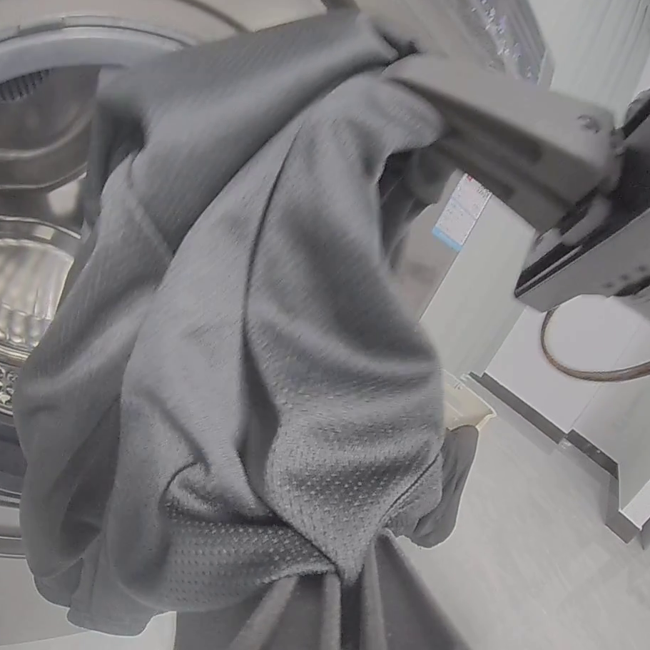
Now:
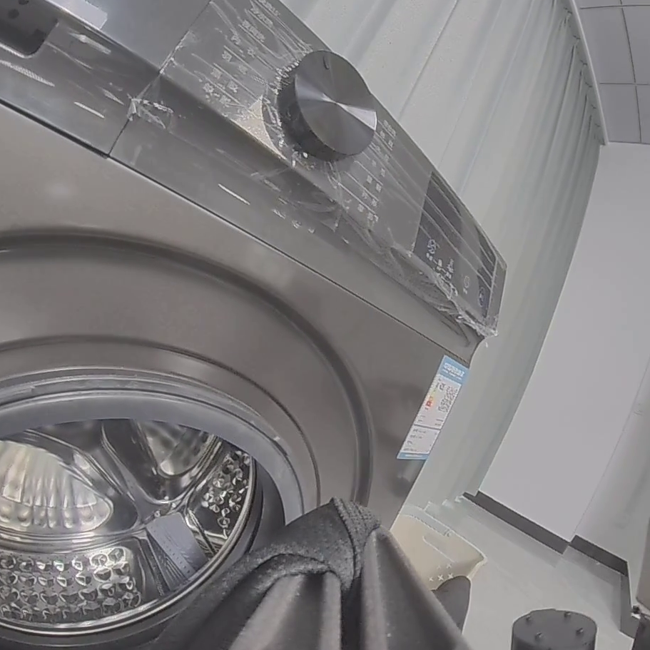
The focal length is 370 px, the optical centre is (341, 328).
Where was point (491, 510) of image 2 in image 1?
[494, 392]
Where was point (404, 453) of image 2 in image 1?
[441, 230]
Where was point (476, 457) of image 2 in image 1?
[486, 338]
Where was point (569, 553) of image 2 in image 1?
[564, 445]
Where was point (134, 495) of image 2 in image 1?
hidden
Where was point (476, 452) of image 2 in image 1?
[486, 333]
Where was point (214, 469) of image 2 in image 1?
hidden
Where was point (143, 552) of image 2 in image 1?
hidden
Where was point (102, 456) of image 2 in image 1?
hidden
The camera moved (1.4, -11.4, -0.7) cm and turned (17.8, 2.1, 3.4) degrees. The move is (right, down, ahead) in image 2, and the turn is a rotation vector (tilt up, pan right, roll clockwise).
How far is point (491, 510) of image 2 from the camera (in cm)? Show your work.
In image 1: (494, 392)
Lens distortion: too large to triangulate
Estimated depth ~ 219.9 cm
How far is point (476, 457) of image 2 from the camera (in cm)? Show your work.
In image 1: (486, 338)
Lens distortion: too large to triangulate
Estimated depth ~ 208.4 cm
